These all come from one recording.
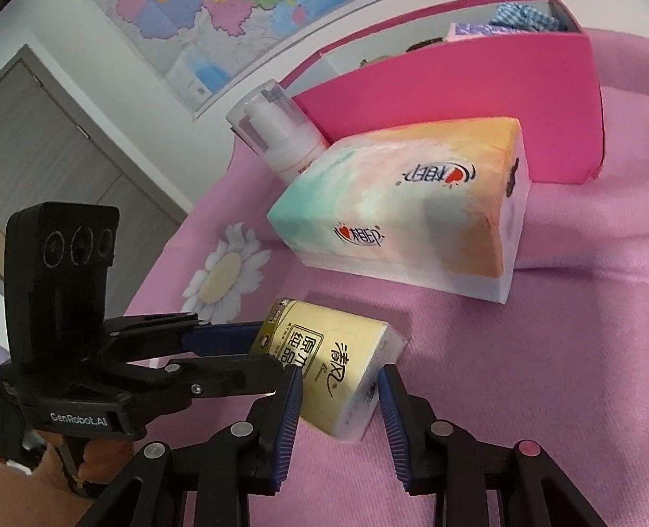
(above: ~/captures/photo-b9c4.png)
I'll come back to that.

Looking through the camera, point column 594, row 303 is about 85 millimetres away.
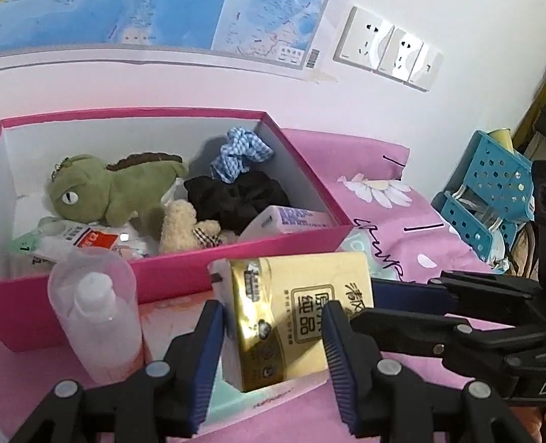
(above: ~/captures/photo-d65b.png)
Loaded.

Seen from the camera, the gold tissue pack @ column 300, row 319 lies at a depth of 117 millimetres.
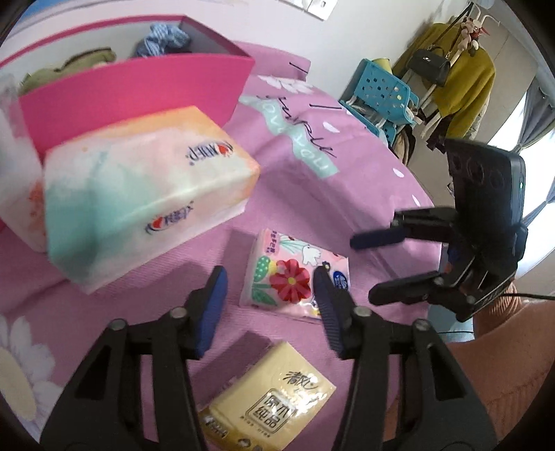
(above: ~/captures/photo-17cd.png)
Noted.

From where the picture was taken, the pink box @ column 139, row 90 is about 101 millimetres away.
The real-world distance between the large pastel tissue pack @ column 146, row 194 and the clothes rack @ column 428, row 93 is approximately 1184 millimetres.
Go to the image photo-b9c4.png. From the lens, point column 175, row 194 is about 1358 millimetres away.
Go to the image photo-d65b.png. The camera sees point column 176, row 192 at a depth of 265 millimetres.
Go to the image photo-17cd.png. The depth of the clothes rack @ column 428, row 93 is 683 millimetres.
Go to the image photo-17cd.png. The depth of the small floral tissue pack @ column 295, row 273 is 132 millimetres.
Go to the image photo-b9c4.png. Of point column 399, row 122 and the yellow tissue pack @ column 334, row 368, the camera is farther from point column 399, row 122.
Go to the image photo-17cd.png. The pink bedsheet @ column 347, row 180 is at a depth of 261 millimetres.
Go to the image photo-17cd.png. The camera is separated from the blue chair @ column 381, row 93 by 610 millimetres.
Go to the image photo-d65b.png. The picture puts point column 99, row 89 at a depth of 290 millimetres.
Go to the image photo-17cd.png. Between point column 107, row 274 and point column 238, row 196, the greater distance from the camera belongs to point column 238, row 196.
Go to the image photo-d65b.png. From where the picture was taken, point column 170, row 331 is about 170 millimetres away.
